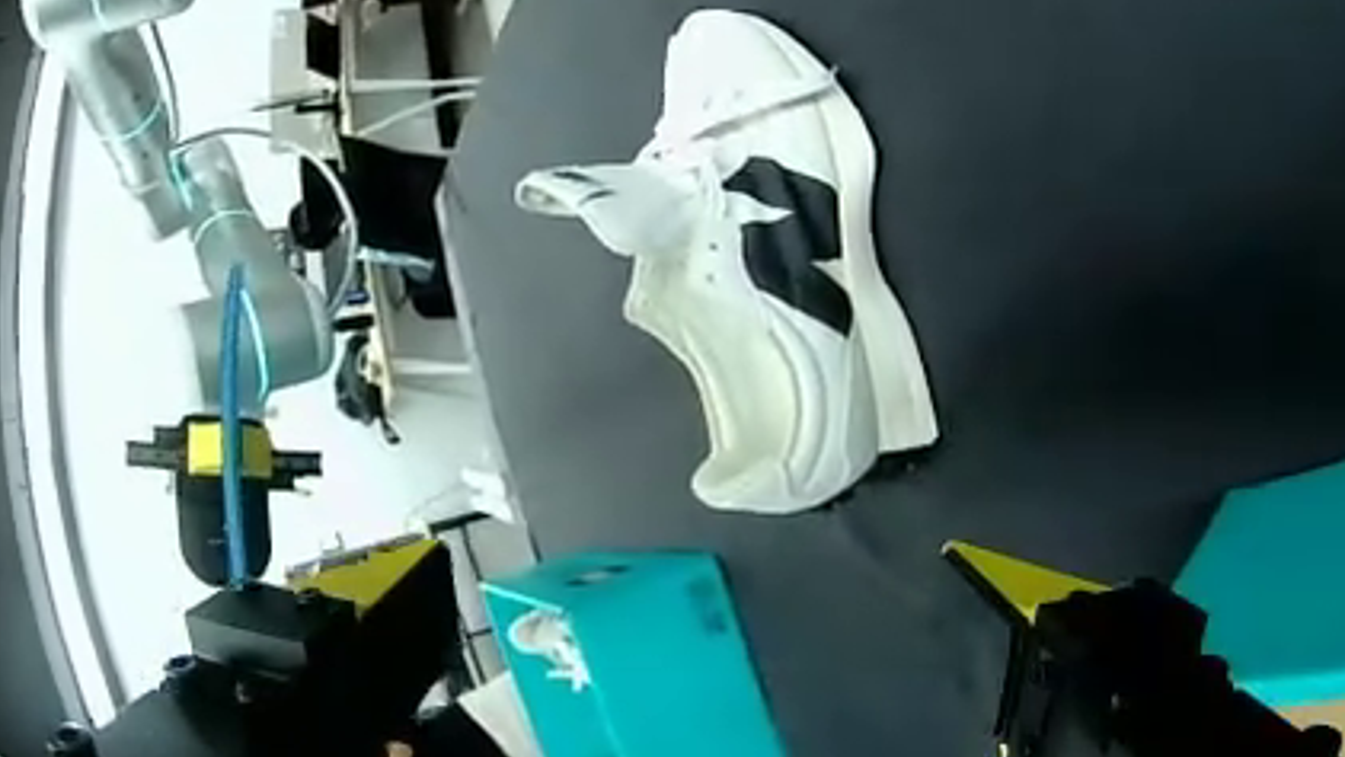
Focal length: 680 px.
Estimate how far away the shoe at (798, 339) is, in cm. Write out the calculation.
Actual span ≈ 21.4 cm
Edges: (661, 112), (873, 462)
Span in the image = sqrt((873 - 661)^2 + (462 - 112)^2) = 409 px
Depth = focal length * actual span / span in the image = 680 * 21.4 / 409 = 35.6 cm
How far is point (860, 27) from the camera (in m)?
0.337
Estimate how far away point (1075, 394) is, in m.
0.266
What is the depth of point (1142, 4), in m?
0.209
